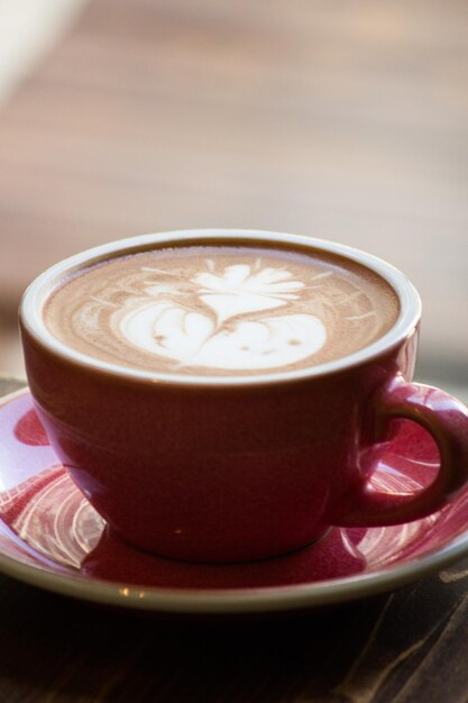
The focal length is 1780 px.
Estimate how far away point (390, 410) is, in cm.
39.9
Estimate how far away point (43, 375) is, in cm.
40.6
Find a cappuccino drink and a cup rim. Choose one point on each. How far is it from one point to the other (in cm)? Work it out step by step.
Cappuccino drink: at (222, 310), depth ≈ 42.7 cm
Cup rim: at (201, 238), depth ≈ 46.3 cm
Difference in the image plane ≈ 2.0 cm
Depth difference = 46.3 - 42.7 = 3.6 cm
Distance = sqrt(difference in the image plane^2 + depth difference^2) = sqrt(2.0^2 + 3.6^2) = 4.1 cm
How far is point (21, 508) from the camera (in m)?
0.438
